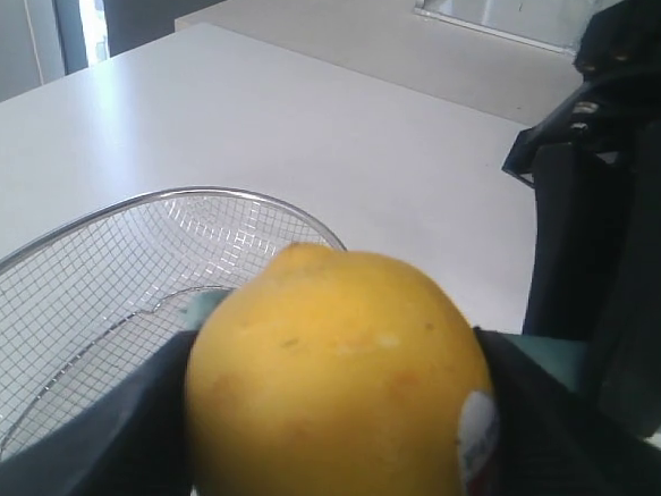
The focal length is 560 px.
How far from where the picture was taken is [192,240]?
38.8cm

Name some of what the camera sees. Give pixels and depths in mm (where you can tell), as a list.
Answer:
- yellow lemon (339, 384): 83 mm
- wire-mesh basket (71, 314)

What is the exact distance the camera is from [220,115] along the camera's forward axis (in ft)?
1.986

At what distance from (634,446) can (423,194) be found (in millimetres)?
460

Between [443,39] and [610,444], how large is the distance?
2.880 ft

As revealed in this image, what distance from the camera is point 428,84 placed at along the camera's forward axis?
733 mm

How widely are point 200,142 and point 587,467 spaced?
0.531 meters

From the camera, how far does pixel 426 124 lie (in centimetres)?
64.1

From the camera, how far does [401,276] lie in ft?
0.336

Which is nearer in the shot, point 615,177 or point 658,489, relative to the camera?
point 658,489

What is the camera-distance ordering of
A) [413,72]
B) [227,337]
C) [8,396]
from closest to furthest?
[227,337]
[8,396]
[413,72]

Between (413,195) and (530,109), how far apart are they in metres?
0.278

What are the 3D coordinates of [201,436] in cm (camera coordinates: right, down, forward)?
(-2.1, 3.0, 9.1)

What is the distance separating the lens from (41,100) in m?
0.590

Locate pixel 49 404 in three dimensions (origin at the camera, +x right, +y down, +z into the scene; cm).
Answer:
(-16.1, 8.9, 32.8)

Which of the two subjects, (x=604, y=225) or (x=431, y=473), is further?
(x=604, y=225)

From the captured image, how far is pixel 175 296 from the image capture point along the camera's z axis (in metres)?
0.382

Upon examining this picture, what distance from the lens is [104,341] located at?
0.355 meters
